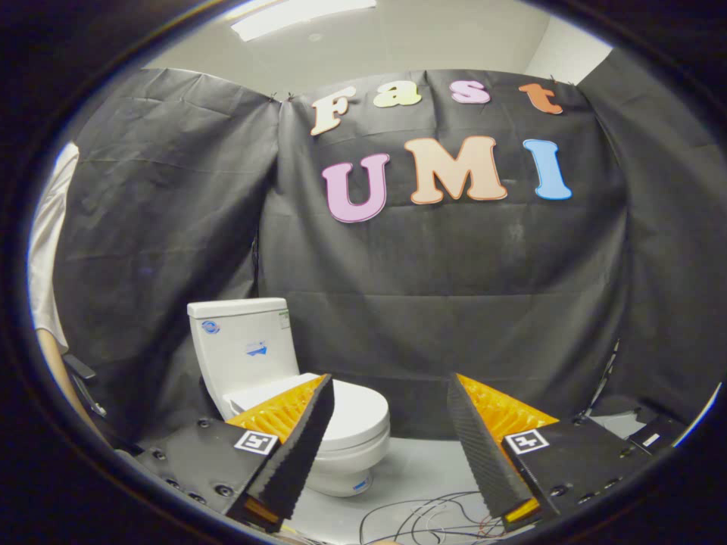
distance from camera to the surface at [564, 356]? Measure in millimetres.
587 mm
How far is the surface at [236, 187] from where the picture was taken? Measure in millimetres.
914 mm
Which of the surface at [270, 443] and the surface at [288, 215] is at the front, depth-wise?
The surface at [270, 443]
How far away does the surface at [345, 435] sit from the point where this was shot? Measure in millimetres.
388 mm
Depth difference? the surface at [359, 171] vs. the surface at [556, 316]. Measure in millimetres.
268 mm
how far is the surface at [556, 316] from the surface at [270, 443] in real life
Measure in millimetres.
877 mm
